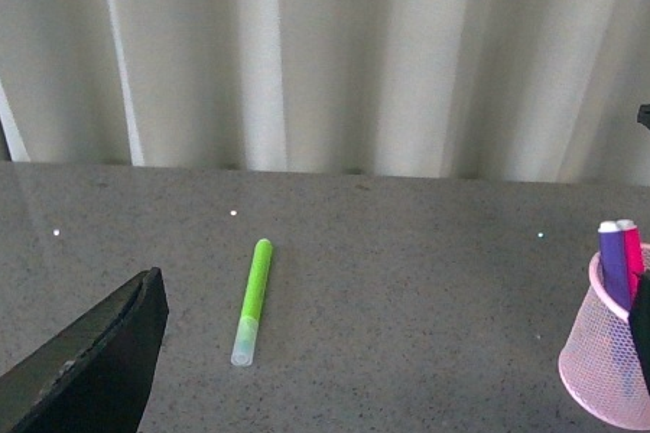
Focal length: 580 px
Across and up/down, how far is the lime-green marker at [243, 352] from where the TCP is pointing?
left by 3.2 inches and down by 10.4 inches
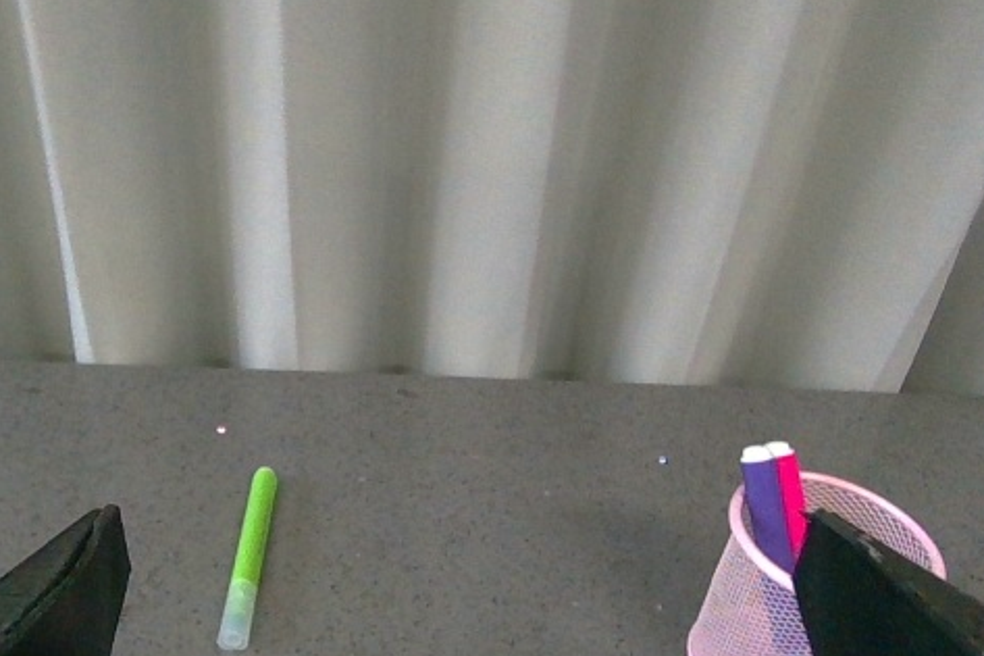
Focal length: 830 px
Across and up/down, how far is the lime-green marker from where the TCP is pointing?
left by 3.2 inches and down by 10.3 inches
